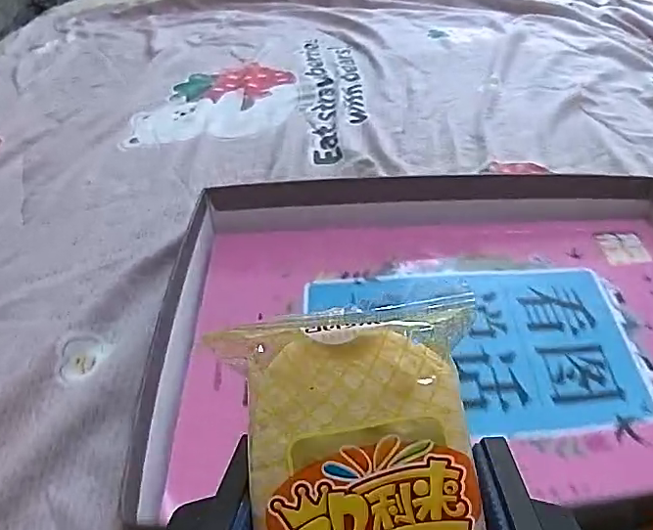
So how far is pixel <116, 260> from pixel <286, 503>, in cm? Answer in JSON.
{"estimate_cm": 28.9}
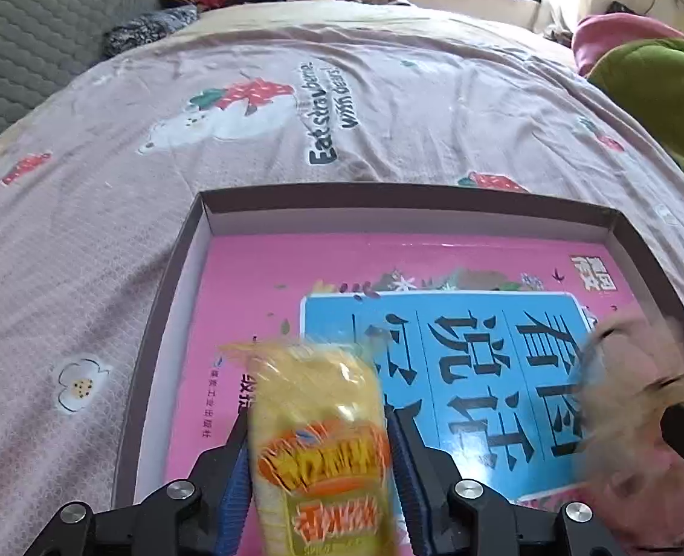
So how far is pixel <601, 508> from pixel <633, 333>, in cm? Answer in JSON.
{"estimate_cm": 7.4}
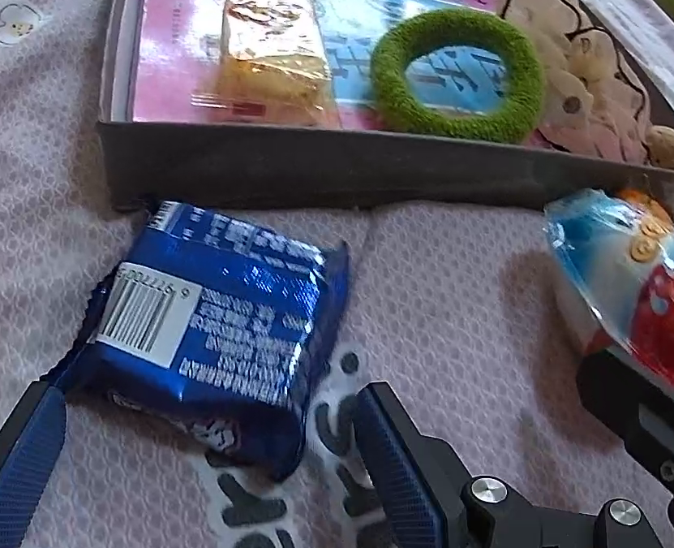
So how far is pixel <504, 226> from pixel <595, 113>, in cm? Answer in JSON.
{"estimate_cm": 9.4}
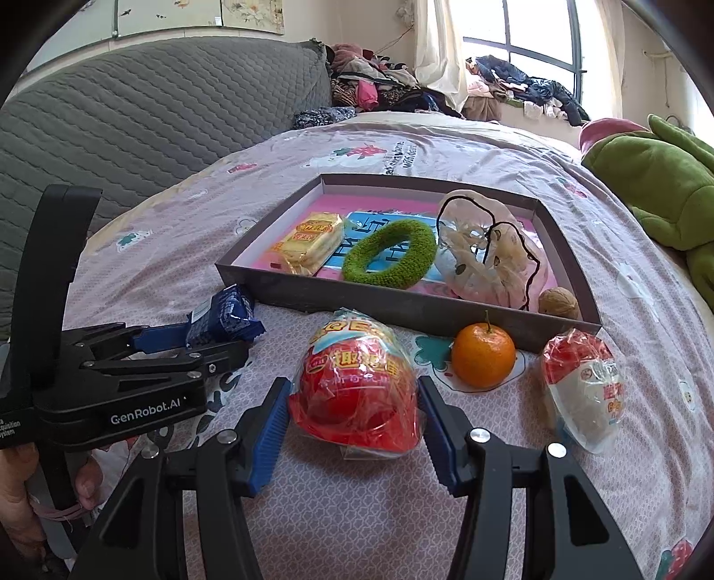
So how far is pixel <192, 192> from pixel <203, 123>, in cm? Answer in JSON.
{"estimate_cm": 44.7}
